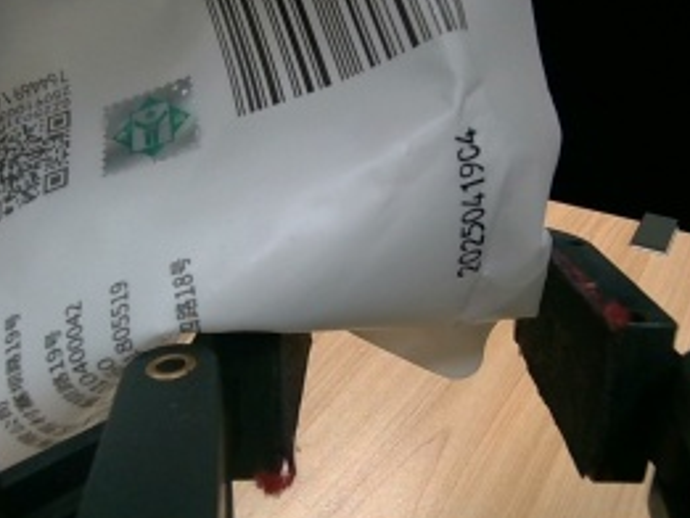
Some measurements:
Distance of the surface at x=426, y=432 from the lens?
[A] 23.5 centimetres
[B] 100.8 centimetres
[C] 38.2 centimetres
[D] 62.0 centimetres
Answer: A
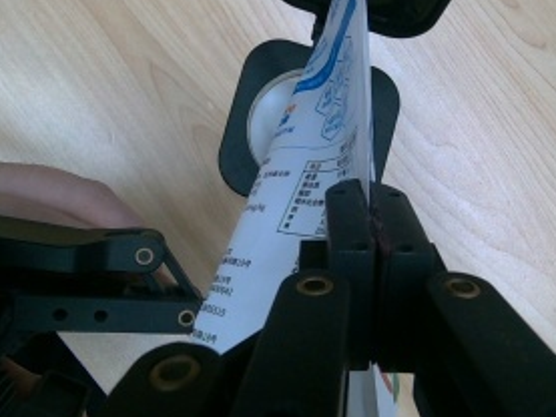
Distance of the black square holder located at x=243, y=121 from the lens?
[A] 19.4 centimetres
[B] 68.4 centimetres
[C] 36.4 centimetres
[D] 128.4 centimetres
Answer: A
